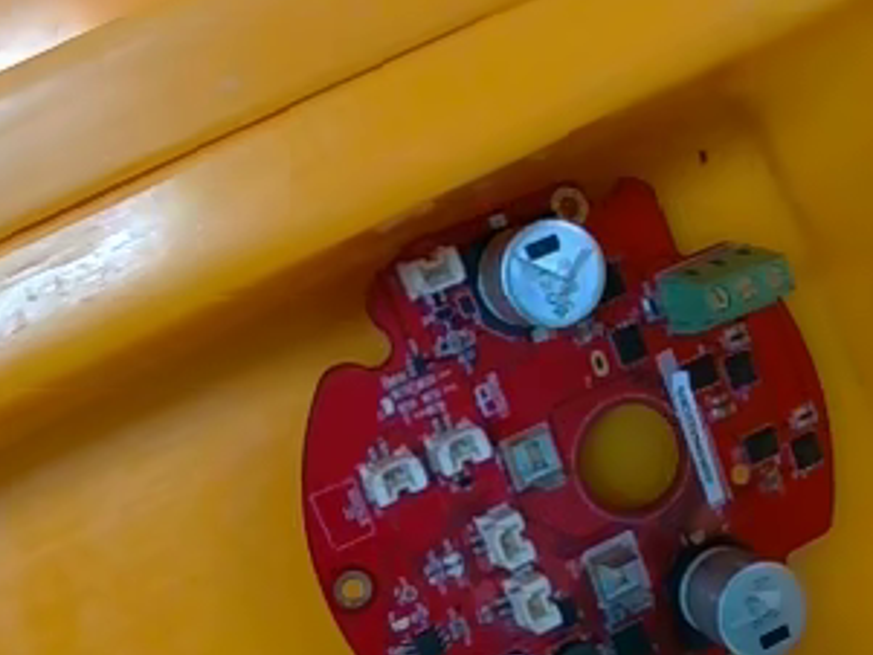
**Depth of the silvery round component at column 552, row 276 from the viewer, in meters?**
Looks like 0.166 meters.

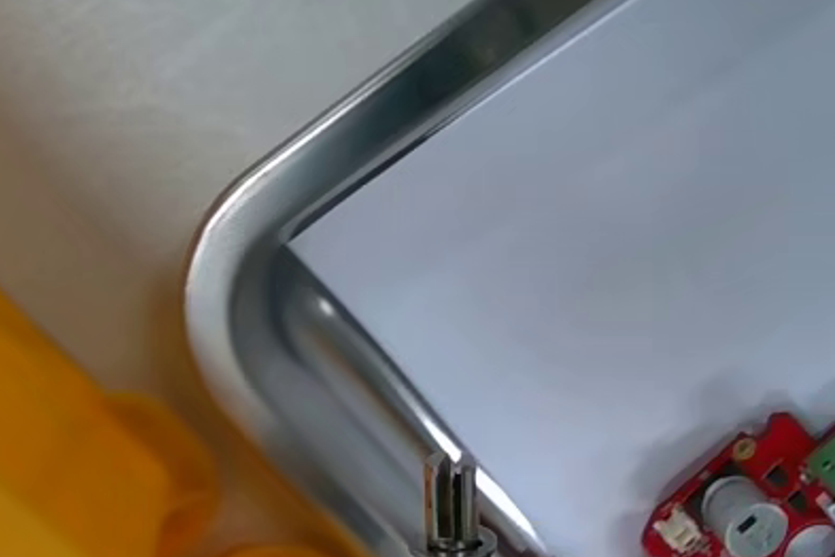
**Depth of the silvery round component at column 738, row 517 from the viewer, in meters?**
Looks like 0.198 meters.

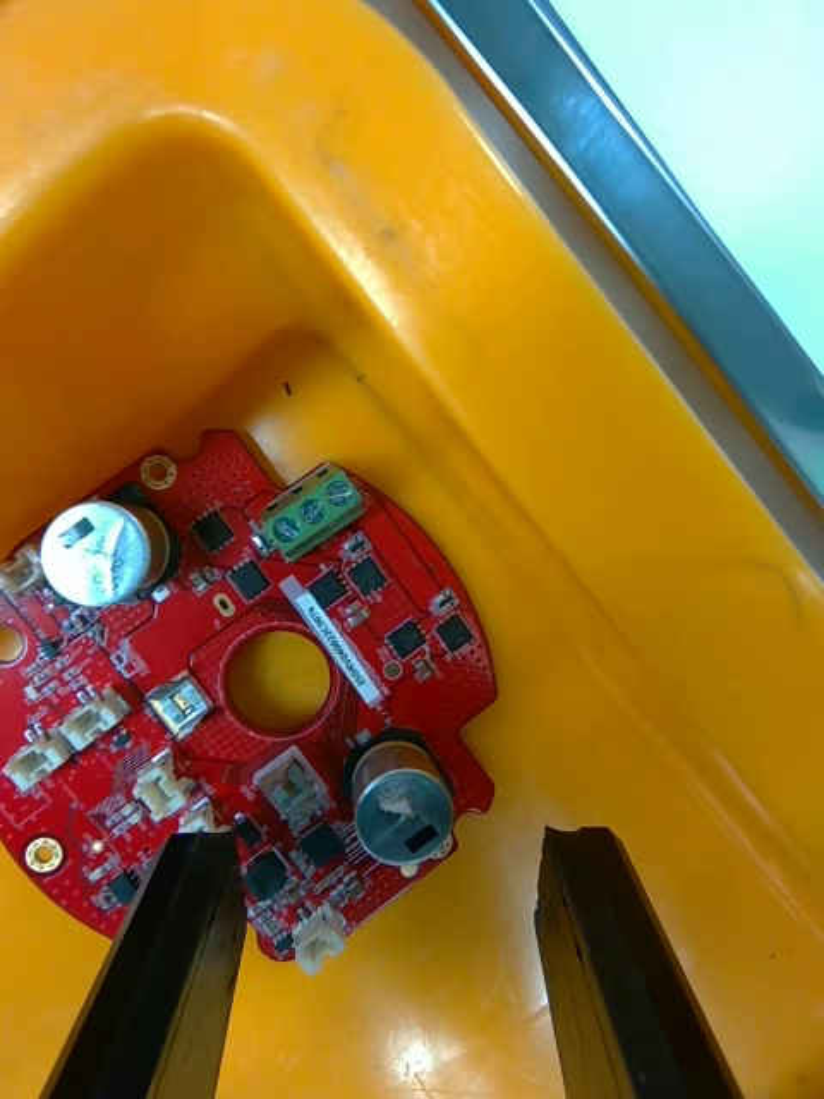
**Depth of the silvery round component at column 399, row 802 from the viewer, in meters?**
Looks like 0.107 meters.

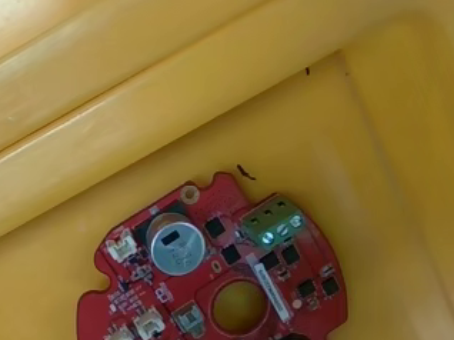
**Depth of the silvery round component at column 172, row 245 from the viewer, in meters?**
Looks like 0.171 meters.

